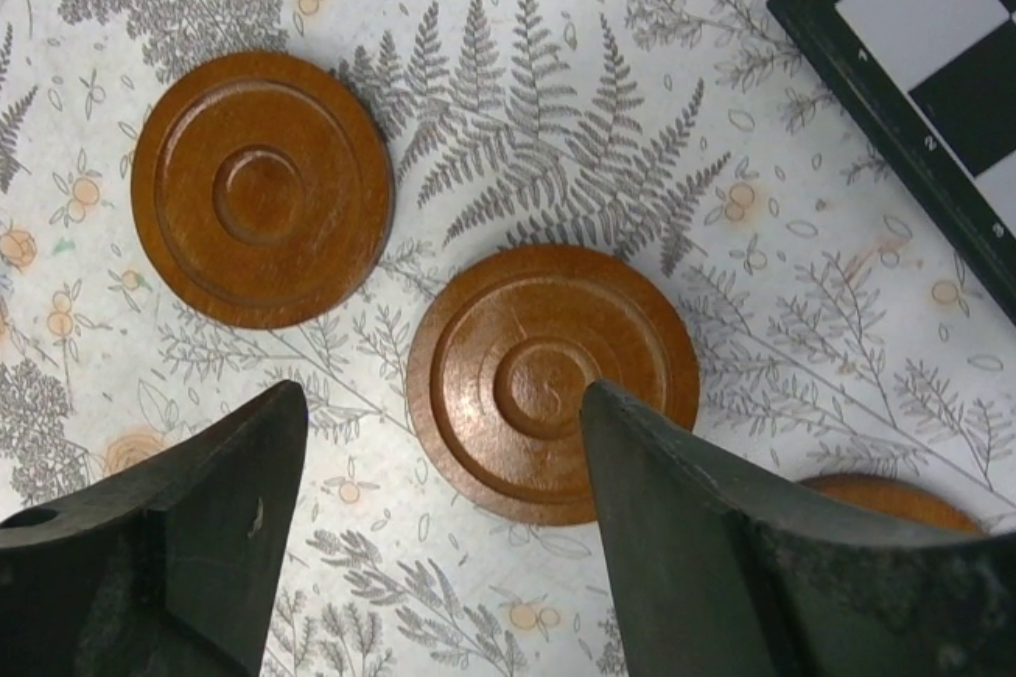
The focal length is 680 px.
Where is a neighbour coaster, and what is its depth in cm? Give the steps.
Location: (262, 187)
Edges: (262, 53), (262, 327)
Size in the image = 327 − 53 = 274 px
Real size ≈ 10.7 cm
Depth = focal length × real size ÷ size in the image = 680 × 10.7 ÷ 274 = 26.6 cm
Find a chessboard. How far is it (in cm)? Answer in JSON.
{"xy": [979, 117], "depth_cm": 21.2}
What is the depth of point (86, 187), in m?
0.291
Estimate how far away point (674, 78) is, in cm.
24.4
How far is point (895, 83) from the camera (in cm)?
21.4
